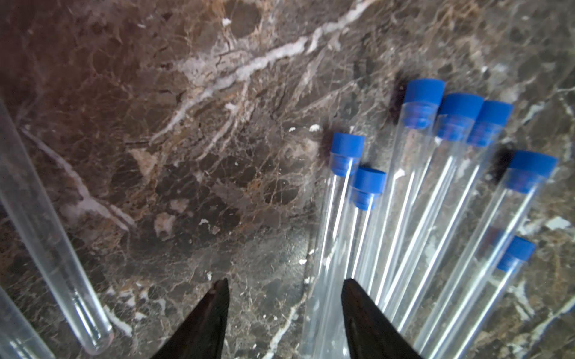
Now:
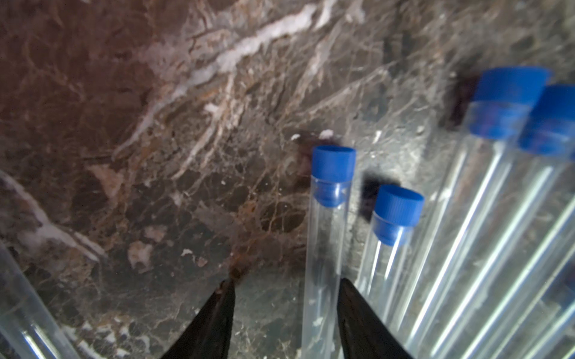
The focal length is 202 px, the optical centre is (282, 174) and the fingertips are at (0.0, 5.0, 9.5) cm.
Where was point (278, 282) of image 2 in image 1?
[276, 247]
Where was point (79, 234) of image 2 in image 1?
[114, 207]
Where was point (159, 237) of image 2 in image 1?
[182, 209]
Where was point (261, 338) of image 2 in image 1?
[262, 298]
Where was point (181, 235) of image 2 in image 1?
[200, 207]
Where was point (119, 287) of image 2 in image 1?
[143, 254]
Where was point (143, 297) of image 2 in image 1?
[164, 262]
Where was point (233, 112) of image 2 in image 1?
[246, 110]
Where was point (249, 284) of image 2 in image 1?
[253, 249]
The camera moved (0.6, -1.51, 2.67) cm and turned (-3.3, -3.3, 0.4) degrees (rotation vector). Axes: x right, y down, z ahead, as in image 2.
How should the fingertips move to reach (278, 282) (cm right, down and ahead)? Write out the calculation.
Match in image 1: (276, 247)
Lens distortion: small
Corrected for the turn = (276, 247) rotated by (3.3, 3.3, -0.4) degrees = (288, 234)
Shift in y = 234 − 282 = -48 px
Pixels from centre = 234 − 174 = 60 px
Depth = (focal length × move down − pixels from centre × move ahead) ÷ shift = (202 × (-1.51) − 60 × 2.67) ÷ (-48) = (-305.02 − 160.2) ÷ (-48) = -465.22 ÷ (-48) = 9.7 cm
Right of the camera ≈ -0.2 cm
Down from the camera ≈ 4.9 cm
From the fingertips = (right, down, depth) − fingertips = (-0.2, 4.9, 9.7) − (0.0, 5.0, 9.5) = (-0.2, -0.1, 0.2) cm
Between the fingers? yes
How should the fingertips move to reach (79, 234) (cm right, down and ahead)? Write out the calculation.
Match in image 1: (114, 207)
Lens distortion: small
Corrected for the turn = (114, 207) rotated by (3.3, 3.3, -0.4) degrees = (134, 195)
Shift in x = 134 − 79 = 55 px
Pixels from centre = 134 − 282 = -148 px
Depth = (focal length × move right − pixels from centre × move ahead) ÷ shift = (202 × 0.6 − (-148) × 2.67) ÷ 55 = (121.2 − (-395.16)) ÷ 55 = 516.36 ÷ 55 = 9.4 cm
Right of the camera = (x − centre x) × depth ÷ focal length = (79 − 282) × 9.4 ÷ 202 = -9.4 cm
Down from the camera = (y − centre y) × depth ÷ focal length = (234 − 174) × 9.4 ÷ 202 = 2.8 cm
From the fingertips = (right, down, depth) − fingertips = (-9.4, 2.8, 9.4) − (0.0, 5.0, 9.5) = (-9.4, -2.2, -0.1) cm
Between the fingers? no
